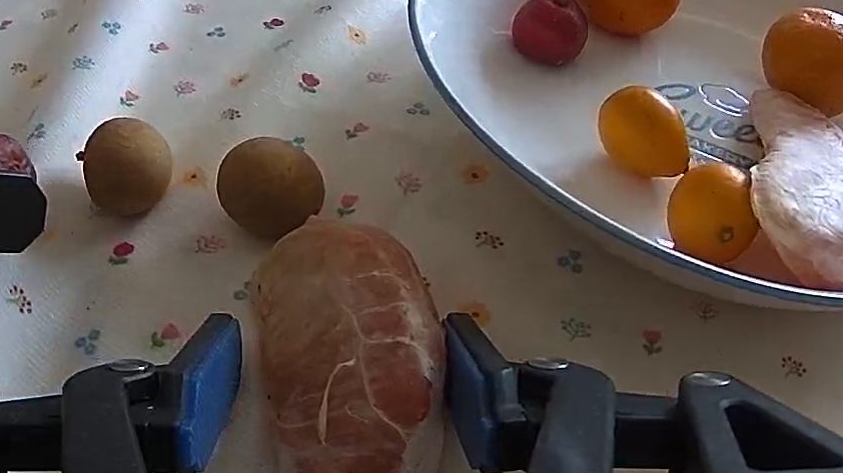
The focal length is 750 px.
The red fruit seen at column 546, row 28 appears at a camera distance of 9.4 inches.
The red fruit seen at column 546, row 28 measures 1.0 inches across.
